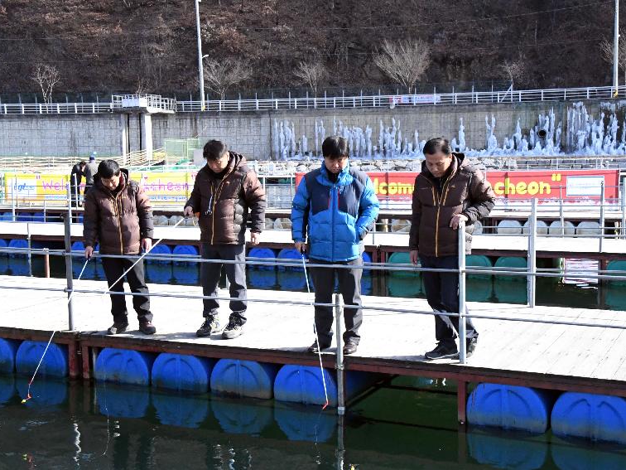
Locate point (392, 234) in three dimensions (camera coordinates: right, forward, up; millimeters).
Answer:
(1704, 17469, 18)

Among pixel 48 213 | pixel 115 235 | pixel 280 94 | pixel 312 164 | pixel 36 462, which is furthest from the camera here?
pixel 280 94

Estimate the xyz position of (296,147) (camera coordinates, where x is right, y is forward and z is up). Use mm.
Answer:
(-969, 48761, 5272)

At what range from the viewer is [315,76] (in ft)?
196

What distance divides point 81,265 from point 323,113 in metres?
29.4

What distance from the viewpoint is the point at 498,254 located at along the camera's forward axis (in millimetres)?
16248

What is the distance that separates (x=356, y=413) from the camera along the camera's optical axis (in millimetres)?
7965

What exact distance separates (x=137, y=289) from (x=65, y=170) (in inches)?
1104

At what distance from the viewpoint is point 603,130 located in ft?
147

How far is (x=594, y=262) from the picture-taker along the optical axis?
1678cm

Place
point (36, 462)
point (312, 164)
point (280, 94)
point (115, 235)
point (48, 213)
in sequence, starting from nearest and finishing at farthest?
point (36, 462) < point (115, 235) < point (48, 213) < point (312, 164) < point (280, 94)

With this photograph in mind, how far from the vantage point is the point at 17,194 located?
26.9 m

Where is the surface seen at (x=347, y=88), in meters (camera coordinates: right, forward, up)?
(2.56, 60.42, 10.91)

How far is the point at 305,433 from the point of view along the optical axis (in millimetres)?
7528

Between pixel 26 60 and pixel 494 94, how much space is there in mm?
38772

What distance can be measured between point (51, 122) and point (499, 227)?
126 feet

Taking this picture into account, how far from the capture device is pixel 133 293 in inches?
329

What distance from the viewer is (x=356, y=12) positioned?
65.5 m

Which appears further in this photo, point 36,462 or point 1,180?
point 1,180

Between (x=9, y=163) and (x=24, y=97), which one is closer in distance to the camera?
(x=9, y=163)

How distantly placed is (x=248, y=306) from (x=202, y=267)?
6.47 feet

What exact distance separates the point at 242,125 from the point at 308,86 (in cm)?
1410

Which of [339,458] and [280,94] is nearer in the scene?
[339,458]
